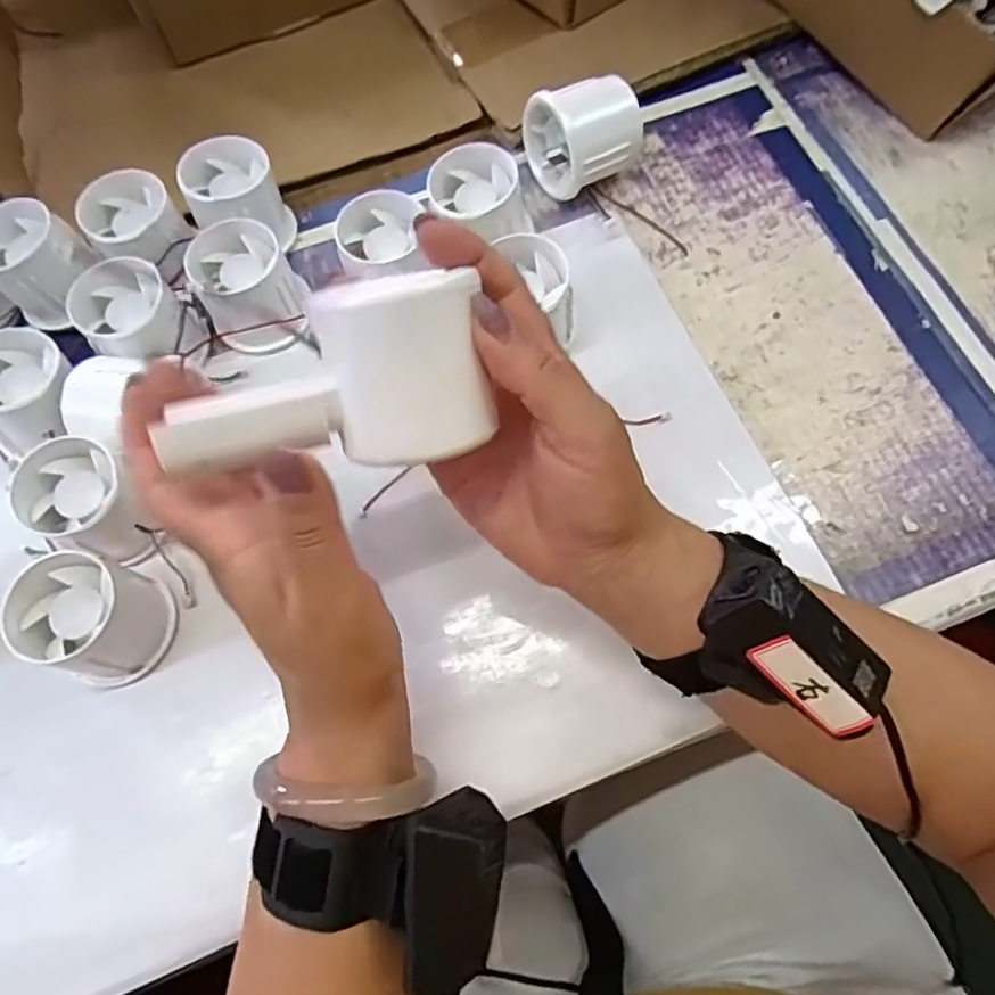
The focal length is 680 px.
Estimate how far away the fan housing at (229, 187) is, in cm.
40.1
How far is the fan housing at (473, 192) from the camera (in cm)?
39.2
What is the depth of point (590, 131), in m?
0.376
